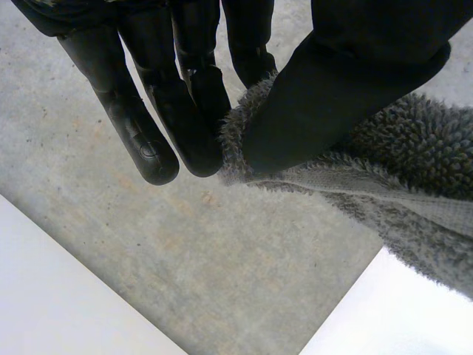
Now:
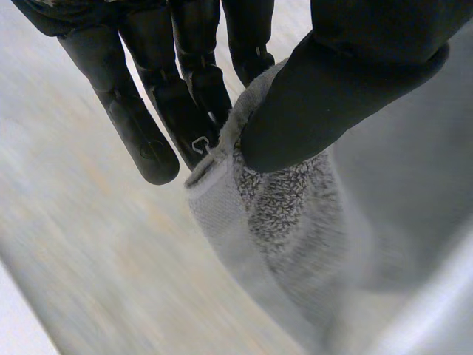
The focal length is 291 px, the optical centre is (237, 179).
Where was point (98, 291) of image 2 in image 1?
[151, 267]
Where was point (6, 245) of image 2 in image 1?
[74, 246]
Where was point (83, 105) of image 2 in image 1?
[98, 123]
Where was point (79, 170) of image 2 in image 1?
[111, 179]
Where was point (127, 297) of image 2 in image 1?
[173, 267]
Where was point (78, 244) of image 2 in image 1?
[127, 236]
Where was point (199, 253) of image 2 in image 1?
[219, 227]
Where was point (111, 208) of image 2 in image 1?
[145, 205]
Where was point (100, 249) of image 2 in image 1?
[145, 237]
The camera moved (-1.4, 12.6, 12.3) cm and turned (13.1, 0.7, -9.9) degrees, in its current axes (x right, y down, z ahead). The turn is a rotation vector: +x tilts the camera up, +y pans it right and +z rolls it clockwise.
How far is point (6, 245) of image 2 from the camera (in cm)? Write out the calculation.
In image 1: (74, 246)
Lens distortion: small
With the camera's turn undone = (74, 246) rotated by (-13.1, -0.7, 9.9) degrees = (41, 289)
Parallax in y = 289 - 245 = 44 px
Pixels from centre = 289 - 179 = 110 px
Depth = (focal length · move down - pixels from centre · move ahead) / parallax = (291 · 12.6 - 110 · 12.3) / 44 = (3666.6 - 1353) / 44 = 2313.6 / 44 = 52.6 cm
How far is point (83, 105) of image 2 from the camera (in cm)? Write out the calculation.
In image 1: (98, 123)
Lens distortion: small
With the camera's turn undone = (98, 123) rotated by (-13.1, -0.7, 9.9) degrees = (103, 167)
Parallax in y = 167 - 105 = 62 px
Pixels from centre = 167 - 179 = -12 px
Depth = (focal length · move down - pixels from centre · move ahead) / parallax = (291 · 12.6 - (-12) · 12.3) / 62 = (3666.6 - (-147.6)) / 62 = 3814.2 / 62 = 61.5 cm
